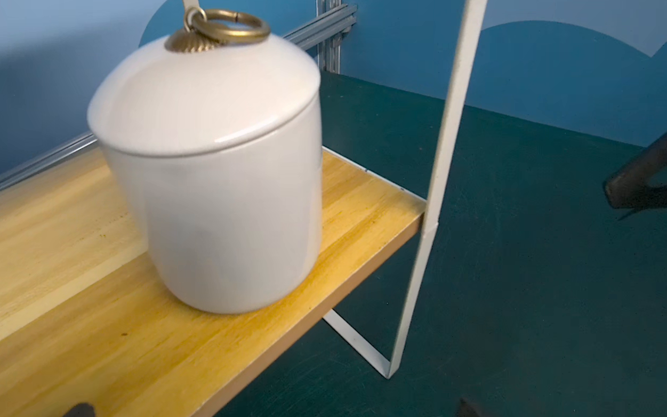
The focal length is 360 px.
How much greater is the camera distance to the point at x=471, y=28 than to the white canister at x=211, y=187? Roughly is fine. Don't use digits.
four centimetres

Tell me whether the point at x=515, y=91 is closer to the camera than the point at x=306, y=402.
no

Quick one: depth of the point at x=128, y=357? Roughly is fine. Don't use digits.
thirteen centimetres

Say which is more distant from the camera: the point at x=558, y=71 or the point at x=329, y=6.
the point at x=329, y=6

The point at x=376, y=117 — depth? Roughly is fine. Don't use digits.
fifty-two centimetres

